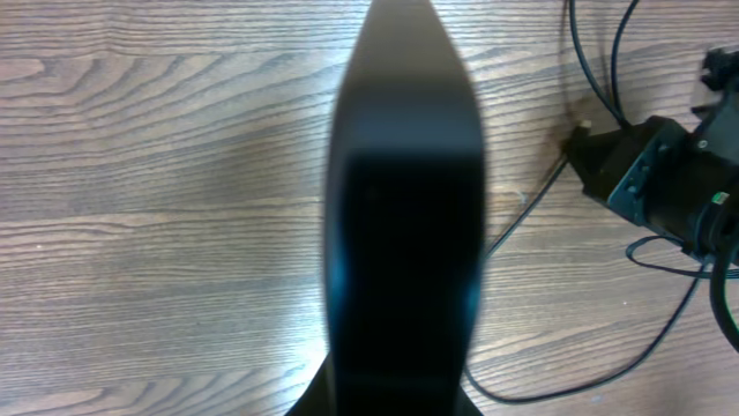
How far into the scene is the surface at (148, 141), counting from the camera, in centimeters? The surface at (148, 141) sits about 30.4 centimeters away.
What distance is there between the surface at (148, 141) and the surface at (81, 98), in centimeters? 5.7 centimeters
How far away does the surface at (316, 186) sit from the point where this was shot, in centimeters? 33.0 centimeters.
